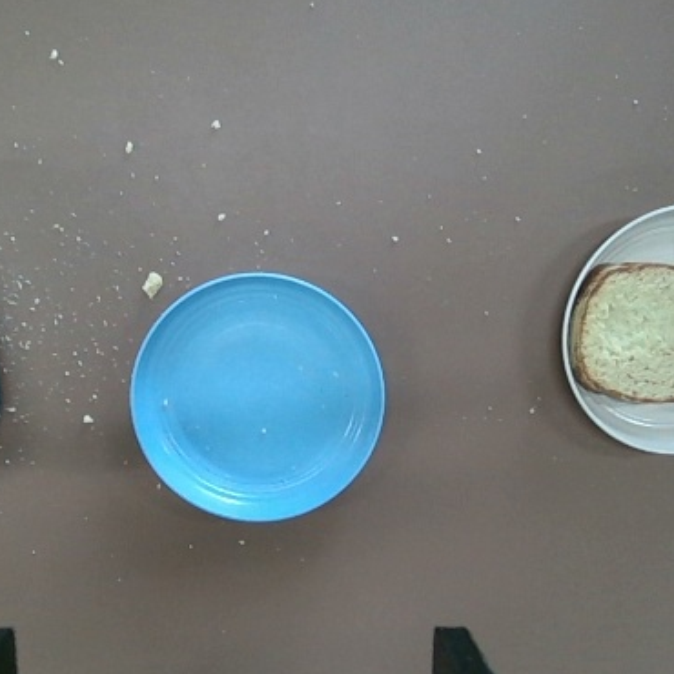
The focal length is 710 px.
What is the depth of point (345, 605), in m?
0.603
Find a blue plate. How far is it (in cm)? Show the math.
Location: (255, 376)
Endpoints: (132, 397), (383, 397)
Span in the image = 383 - 132 = 251 px
True span: about 19.6 cm
Distance = focal length * true span / span in the image = 710 * 19.6 / 251 = 55.4 cm
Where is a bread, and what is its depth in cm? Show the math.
Location: (660, 330)
Endpoints: (653, 402), (670, 266)
Span in the image = sqrt((670 - 653)^2 + (402 - 266)^2) = 137 px
True span: about 10.6 cm
Distance = focal length * true span / span in the image = 710 * 10.6 / 137 = 54.9 cm
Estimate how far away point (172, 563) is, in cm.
59.5
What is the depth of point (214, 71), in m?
0.529
